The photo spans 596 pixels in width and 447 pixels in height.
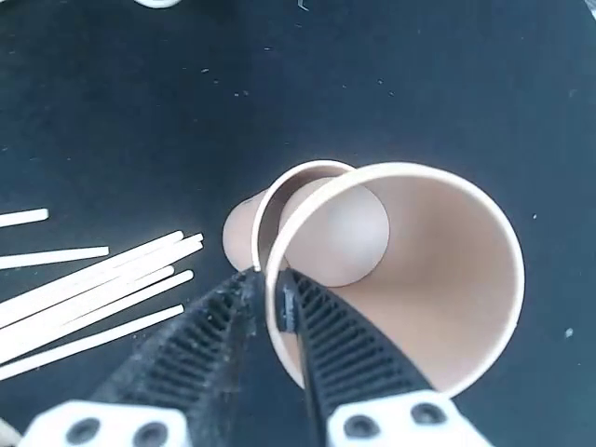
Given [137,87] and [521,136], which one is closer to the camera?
[137,87]

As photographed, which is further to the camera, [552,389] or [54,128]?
[552,389]

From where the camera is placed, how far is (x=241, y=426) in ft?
0.96

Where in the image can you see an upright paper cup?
(410, 270)

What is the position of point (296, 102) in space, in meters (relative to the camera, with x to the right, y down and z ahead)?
(0.003, -0.074, 0.273)

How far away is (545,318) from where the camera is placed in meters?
0.41

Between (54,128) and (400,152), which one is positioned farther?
(400,152)

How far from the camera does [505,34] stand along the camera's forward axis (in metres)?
0.33

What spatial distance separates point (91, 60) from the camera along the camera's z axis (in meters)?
0.22

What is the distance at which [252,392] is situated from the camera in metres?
0.29

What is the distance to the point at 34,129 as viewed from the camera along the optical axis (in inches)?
8.57

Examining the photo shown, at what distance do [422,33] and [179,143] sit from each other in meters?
0.19

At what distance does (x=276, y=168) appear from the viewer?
27.5 centimetres

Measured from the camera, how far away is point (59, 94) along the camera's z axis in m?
0.22

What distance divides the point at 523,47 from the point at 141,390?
0.38 m

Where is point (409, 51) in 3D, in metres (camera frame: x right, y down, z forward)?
(0.083, -0.117, 0.301)

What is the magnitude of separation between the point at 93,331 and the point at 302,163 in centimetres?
16.3

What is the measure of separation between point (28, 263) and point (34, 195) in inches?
1.46
